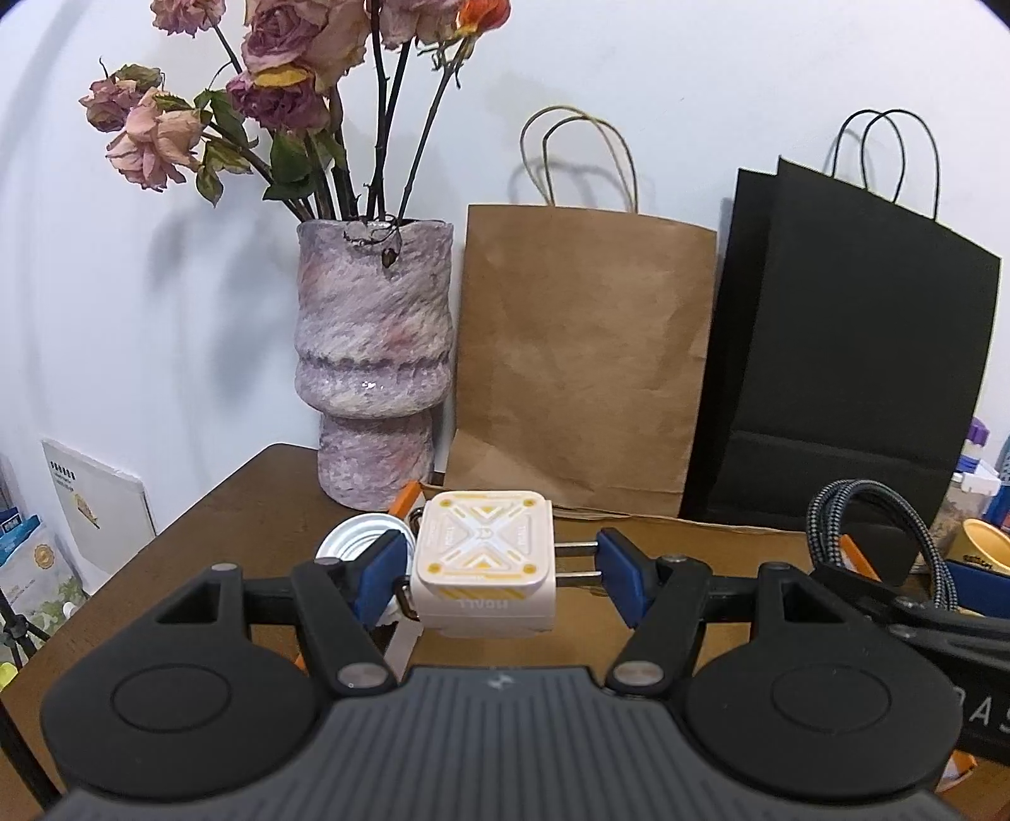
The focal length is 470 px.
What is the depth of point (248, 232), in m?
0.435
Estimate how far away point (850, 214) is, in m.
0.242
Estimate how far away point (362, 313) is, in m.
0.313
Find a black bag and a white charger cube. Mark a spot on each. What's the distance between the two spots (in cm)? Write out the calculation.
Black bag: pixel (853, 317), depth ≈ 26.5 cm
White charger cube: pixel (481, 577), depth ≈ 12.3 cm
Offset in the image plane ≈ 28.4 cm
Depth offset = 26.5 − 12.3 = 14.2 cm
Straight-line distance = √(offset in the image plane² + depth offset²) = √(28.4² + 14.2²) = 31.8 cm
